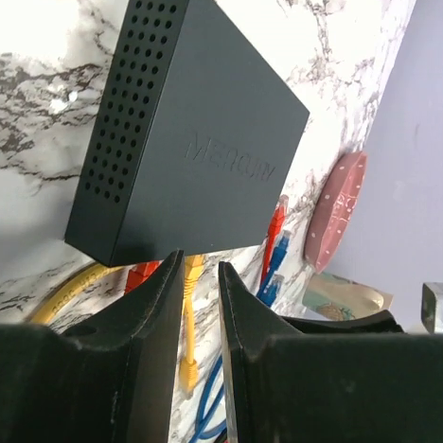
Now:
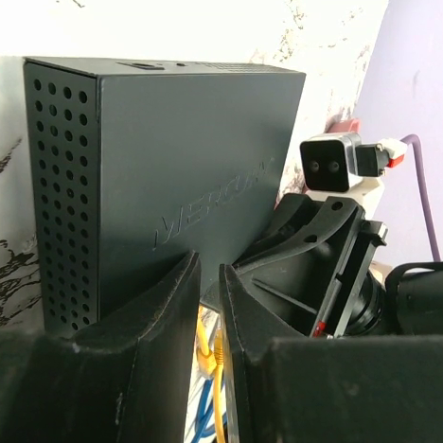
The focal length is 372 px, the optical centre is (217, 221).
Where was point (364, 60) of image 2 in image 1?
[373, 107]
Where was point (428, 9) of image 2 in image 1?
[428, 72]
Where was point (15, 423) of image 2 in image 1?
on the gripper
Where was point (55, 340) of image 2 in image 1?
on the gripper
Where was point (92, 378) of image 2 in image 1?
on the gripper
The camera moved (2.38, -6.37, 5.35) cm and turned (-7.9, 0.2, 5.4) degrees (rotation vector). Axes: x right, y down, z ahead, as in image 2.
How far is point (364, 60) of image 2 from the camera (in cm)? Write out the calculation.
Match in image 1: (373, 107)
Lens distortion: small
Corrected for the turn = (373, 107) rotated by (7.9, -0.2, -5.4) degrees = (366, 33)
Shift in y = 33 - 60 = -27 px
Pixels from centre = 33 - 221 = -188 px
Depth = (focal length * move down - pixels from centre * move ahead) / shift = (372 * (-6.37) - (-188) * 5.35) / (-27) = (-2369.64 - (-1005.8)) / (-27) = -1363.84 / (-27) = 50.5 cm
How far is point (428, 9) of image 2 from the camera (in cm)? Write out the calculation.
Match in image 1: (428, 72)
Lens distortion: small
Corrected for the turn = (428, 72) rotated by (7.9, -0.2, -5.4) degrees = (423, -12)
Shift in y = -12 - 9 = -21 px
Pixels from centre = -12 - 221 = -233 px
Depth = (focal length * move down - pixels from centre * move ahead) / shift = (372 * (-6.37) - (-233) * 5.35) / (-21) = (-2369.64 - (-1246.55)) / (-21) = -1123.09 / (-21) = 53.5 cm
